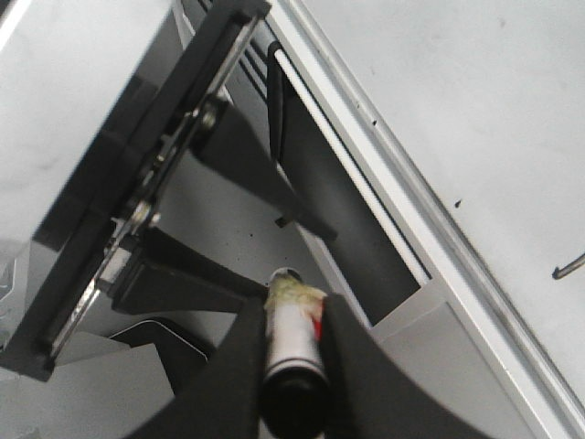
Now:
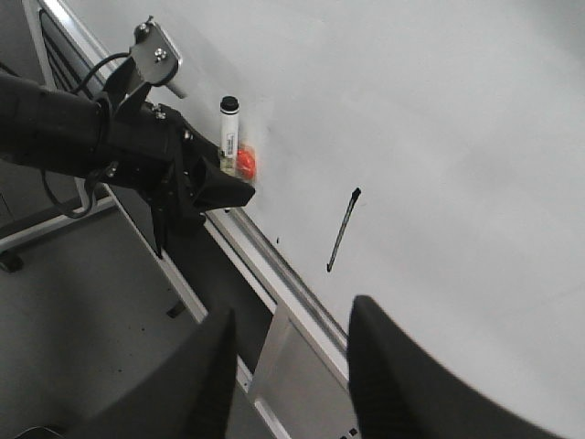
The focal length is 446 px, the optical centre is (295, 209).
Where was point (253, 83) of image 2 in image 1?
out of view
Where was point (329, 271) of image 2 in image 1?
[559, 278]
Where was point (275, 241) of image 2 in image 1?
[453, 205]
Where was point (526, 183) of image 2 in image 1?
out of view
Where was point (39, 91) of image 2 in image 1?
moved
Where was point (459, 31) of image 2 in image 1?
out of view
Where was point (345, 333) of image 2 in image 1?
[554, 362]
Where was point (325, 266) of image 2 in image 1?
[552, 270]
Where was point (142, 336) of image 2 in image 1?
[250, 241]
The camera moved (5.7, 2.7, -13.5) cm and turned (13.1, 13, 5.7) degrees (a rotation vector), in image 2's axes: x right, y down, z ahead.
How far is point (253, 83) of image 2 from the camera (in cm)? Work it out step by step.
Same point in image 1: out of view, so can't triangulate
Depth by eye ≈ 34.5 cm
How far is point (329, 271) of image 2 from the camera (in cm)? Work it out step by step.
Same point in image 1: (559, 278)
Lens distortion: small
Without the rotation = (559, 278) rotated by (-13.1, -13, -5.7) degrees = (456, 354)
Disparity in x = 456 - 329 = 127 px
Pixels from centre = 456 - 295 = 161 px
Depth = (focal length * move right - pixels from centre * move ahead) / disparity = (446 * 5.7 - 161 * (-13.5)) / 127 = (2542.2 - (-2173.5)) / 127 = 4715.7 / 127 = 37.1 cm
